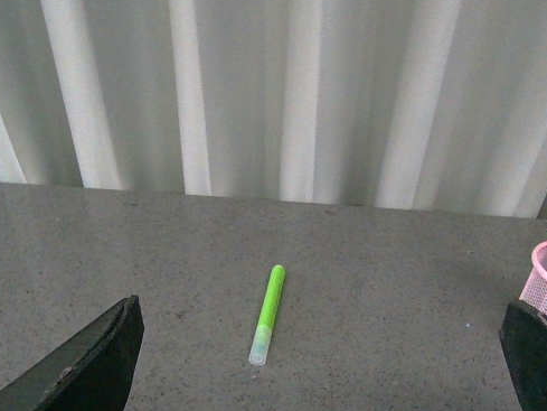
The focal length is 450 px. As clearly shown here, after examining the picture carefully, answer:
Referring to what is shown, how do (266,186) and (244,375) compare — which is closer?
(244,375)

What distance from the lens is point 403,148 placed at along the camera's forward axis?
2.032 feet

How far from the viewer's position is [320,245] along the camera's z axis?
0.579m

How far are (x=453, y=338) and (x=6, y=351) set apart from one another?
429mm

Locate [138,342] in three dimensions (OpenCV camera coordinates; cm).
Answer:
(-3.0, 3.1, 9.9)

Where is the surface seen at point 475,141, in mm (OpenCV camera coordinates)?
(296, -93, 652)

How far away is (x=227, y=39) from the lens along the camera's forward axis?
0.577 m

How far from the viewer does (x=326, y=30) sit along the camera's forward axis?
542 mm

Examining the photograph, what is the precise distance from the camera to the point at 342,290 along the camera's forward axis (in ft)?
1.637

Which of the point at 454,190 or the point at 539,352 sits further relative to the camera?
the point at 454,190

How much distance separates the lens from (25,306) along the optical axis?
45.9 centimetres

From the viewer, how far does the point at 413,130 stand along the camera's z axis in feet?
1.972

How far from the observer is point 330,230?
616mm

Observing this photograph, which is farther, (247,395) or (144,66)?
(144,66)

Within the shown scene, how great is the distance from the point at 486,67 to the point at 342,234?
11.37 inches

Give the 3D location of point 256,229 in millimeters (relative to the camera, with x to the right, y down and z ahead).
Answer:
(-23, 32, 608)

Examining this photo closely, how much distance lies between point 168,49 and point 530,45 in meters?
0.465

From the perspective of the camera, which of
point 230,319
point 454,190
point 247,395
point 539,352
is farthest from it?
point 454,190

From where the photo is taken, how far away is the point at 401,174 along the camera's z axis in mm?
640

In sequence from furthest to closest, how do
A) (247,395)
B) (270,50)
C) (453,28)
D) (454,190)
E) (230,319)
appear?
(454,190) → (270,50) → (453,28) → (230,319) → (247,395)

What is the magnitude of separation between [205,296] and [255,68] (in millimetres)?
316

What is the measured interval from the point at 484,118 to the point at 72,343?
2.173 feet

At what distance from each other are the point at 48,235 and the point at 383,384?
448 millimetres
